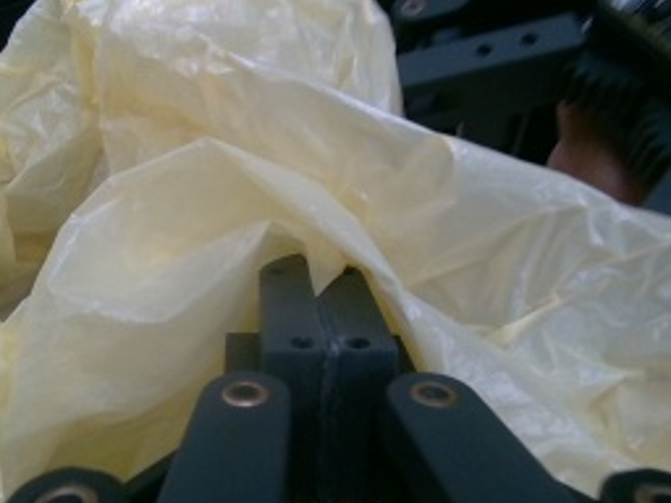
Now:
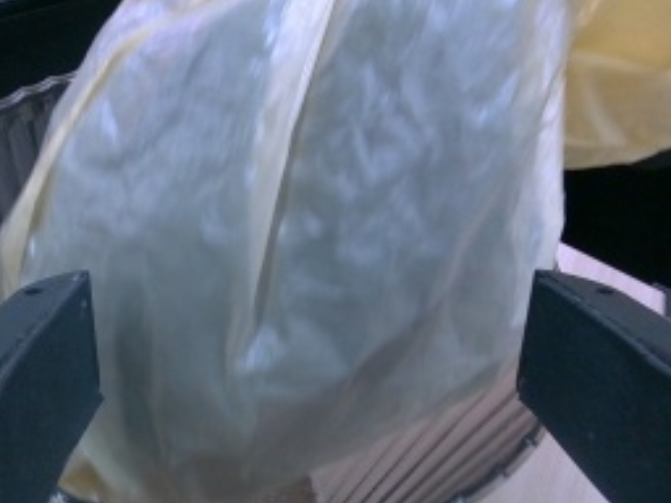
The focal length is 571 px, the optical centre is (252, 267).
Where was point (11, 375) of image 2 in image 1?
on the gripper
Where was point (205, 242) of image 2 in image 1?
out of view
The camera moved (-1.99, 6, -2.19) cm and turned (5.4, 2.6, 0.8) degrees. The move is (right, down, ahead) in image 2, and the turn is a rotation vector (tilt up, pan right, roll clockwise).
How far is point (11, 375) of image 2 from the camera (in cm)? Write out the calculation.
Same point in image 1: it moves with the camera, so can't triangulate
Depth by eye ~ 6.9 cm
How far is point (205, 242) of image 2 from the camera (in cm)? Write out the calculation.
Same point in image 1: out of view, so can't triangulate
Depth by eye ~ 10.8 cm
